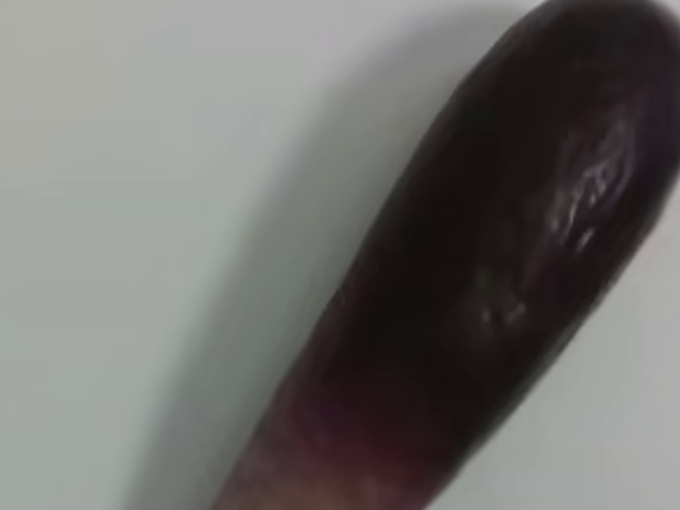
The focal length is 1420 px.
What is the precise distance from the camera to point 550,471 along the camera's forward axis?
0.967 feet

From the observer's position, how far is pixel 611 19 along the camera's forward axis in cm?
26.6

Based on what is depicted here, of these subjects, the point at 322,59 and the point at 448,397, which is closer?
the point at 448,397

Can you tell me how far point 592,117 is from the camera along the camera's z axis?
0.255m

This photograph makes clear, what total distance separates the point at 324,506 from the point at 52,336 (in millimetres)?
67

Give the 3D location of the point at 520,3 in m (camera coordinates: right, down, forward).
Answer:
(0.036, -0.050, 0.297)

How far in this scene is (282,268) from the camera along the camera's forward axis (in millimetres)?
289

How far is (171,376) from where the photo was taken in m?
0.285

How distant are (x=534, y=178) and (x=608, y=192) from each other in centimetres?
1.3

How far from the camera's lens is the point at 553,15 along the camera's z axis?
0.272 m

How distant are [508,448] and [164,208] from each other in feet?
0.282

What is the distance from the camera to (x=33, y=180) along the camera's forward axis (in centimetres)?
28.2

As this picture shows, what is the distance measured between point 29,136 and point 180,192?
0.032 metres

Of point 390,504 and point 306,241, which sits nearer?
point 390,504

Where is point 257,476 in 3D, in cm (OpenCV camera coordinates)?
(-1.5, 4.2, 26.6)

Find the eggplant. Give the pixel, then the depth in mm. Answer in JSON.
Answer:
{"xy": [441, 329], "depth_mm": 253}

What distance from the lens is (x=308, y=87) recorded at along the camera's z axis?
290 millimetres
